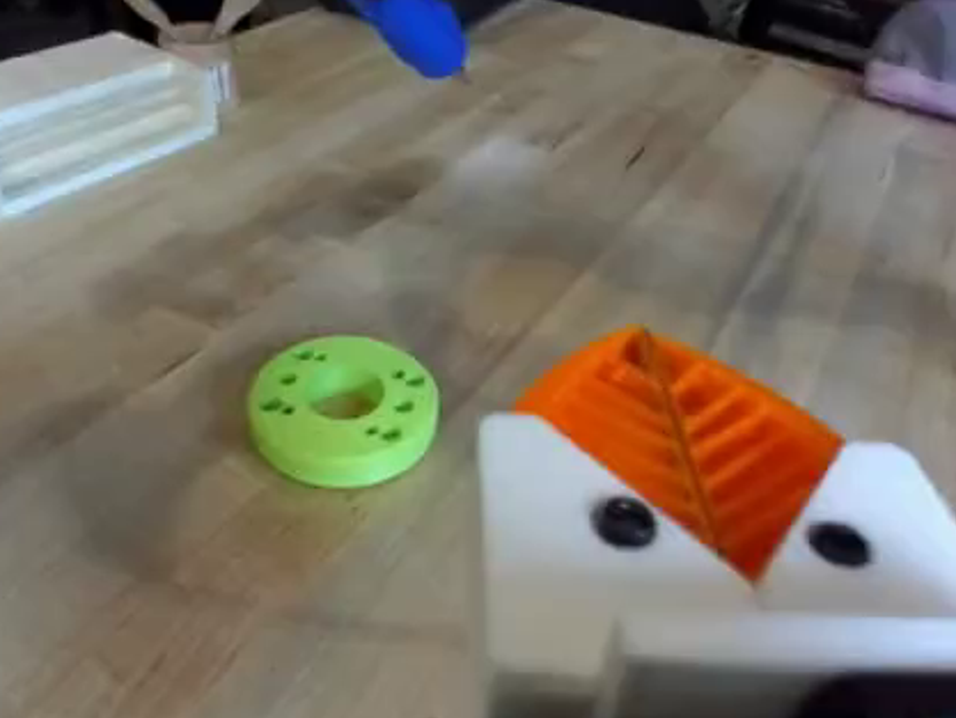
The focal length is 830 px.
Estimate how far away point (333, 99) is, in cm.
73.3
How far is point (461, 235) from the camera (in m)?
0.563
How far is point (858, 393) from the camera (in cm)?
45.7
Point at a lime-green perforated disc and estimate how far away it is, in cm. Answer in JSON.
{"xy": [342, 393], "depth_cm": 41.5}
